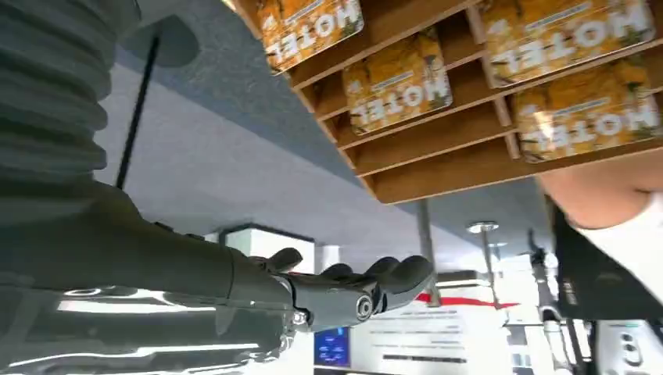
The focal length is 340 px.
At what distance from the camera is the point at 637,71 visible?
147mm

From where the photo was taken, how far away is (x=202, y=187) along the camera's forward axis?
96.40 inches

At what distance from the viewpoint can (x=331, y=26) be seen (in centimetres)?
15.1

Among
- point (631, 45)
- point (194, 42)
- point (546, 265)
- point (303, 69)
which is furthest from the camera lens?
point (546, 265)

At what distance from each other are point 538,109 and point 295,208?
108.68 inches

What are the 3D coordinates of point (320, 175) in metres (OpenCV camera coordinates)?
(-0.075, -0.098, 2.276)

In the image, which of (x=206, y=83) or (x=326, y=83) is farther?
(x=206, y=83)

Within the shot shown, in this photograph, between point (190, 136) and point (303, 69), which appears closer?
point (303, 69)

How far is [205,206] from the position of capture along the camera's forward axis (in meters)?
2.821

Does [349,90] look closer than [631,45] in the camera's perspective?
No

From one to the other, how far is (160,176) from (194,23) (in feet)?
4.544

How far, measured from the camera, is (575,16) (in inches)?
5.26

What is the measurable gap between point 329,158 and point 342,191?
508 mm

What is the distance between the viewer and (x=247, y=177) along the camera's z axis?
2.294 meters

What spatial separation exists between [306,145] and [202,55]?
2.556 feet

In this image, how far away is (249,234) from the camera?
10.666 ft

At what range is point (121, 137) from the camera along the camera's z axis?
1794mm

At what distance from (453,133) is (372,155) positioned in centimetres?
5.3

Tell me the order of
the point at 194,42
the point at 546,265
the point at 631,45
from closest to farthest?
the point at 631,45 → the point at 194,42 → the point at 546,265

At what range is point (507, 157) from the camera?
200 mm

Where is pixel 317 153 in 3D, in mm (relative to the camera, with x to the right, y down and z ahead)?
(-89, -215, 1998)

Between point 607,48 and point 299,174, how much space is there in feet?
7.111

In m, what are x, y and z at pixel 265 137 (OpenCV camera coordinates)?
(-0.358, -0.284, 1.817)
